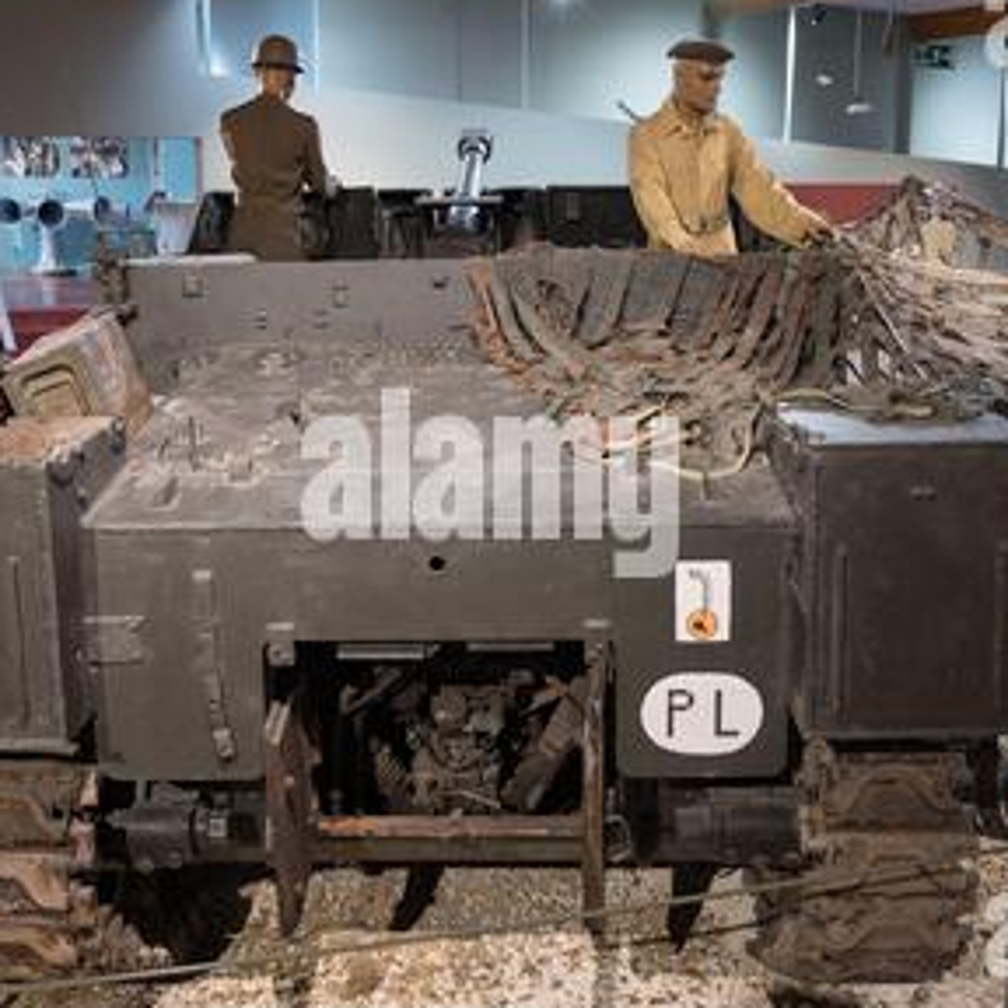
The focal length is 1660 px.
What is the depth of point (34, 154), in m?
10.430
